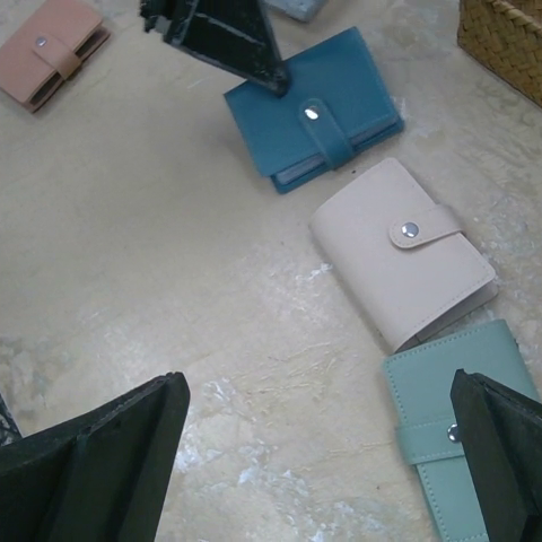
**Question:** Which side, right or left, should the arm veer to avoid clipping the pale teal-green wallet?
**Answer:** left

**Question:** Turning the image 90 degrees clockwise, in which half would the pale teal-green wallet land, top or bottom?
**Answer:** bottom

